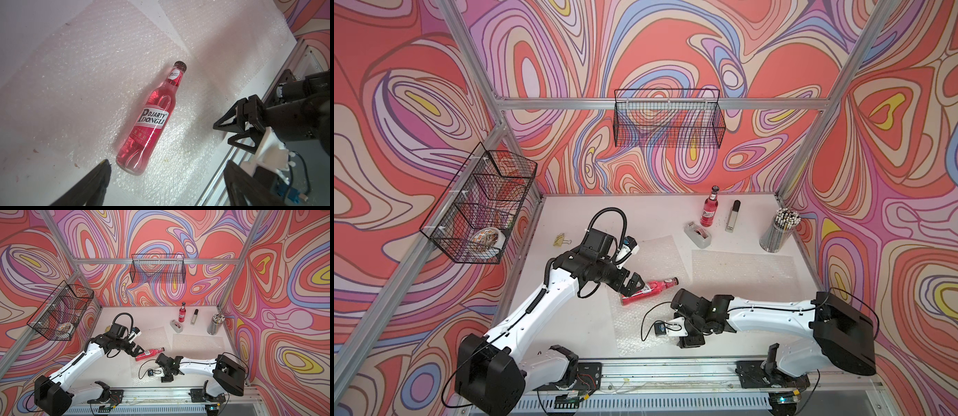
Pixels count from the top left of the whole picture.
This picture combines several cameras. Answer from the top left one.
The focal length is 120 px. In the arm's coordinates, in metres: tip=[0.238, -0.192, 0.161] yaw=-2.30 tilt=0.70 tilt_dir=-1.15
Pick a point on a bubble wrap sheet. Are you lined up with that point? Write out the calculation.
Bubble wrap sheet: pixel (89, 71)
Where the gripper would land if lowered straight down: (145, 144)
Offset right in the image ≈ -0.102 m
Offset up in the image ≈ 0.121 m
Image right, in the arm's axes = (cos(yaw), sin(yaw)) = (cos(-2.30), sin(-2.30)) = (-0.666, -0.746)
Image up, in the arm's axes = (-sin(yaw), cos(yaw)) = (0.746, -0.666)
Move = offset right * image right + offset up * image up = -0.102 * (-0.666, -0.746) + 0.121 * (0.746, -0.666) = (0.158, -0.004) m
New position = tip + move = (0.238, -0.192) + (0.158, -0.004) = (0.396, -0.196) m
Distance to move = sqrt(0.158^2 + (-0.004)^2) = 0.158 m
Lined up (within 0.02 m)? 0.158 >= 0.02, so no
